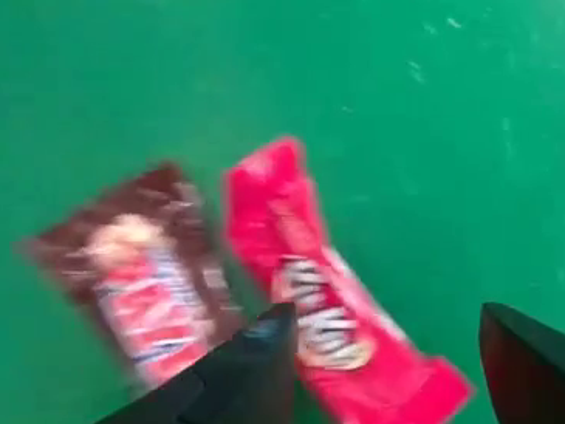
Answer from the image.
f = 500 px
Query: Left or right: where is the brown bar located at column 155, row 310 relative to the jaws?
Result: Left.
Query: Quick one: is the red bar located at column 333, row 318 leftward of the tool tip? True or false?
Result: True.
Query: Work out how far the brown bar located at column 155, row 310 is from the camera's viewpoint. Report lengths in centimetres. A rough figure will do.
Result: Roughly 12 cm.
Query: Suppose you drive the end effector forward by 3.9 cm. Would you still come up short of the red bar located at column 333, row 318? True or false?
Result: False.
